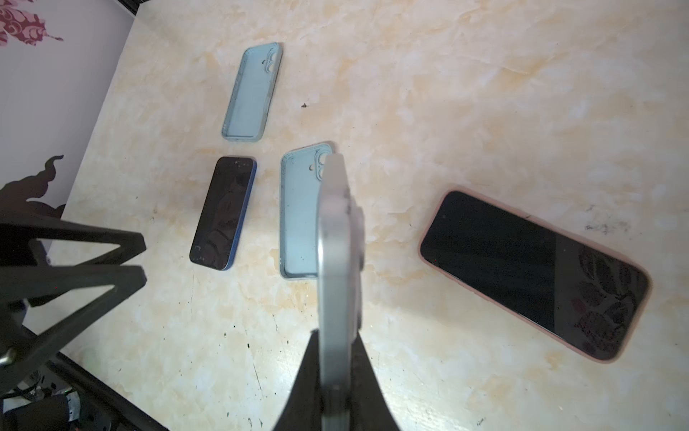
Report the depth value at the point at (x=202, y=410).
The point at (x=202, y=410) sits about 28.5 centimeters away.
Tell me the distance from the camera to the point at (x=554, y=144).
The depth is 21.8 centimeters.
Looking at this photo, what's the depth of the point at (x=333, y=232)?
Somewhere near 5.7 centimeters.
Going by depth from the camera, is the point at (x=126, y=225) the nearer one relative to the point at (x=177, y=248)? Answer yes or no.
No.
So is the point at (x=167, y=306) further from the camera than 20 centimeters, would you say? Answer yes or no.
Yes.
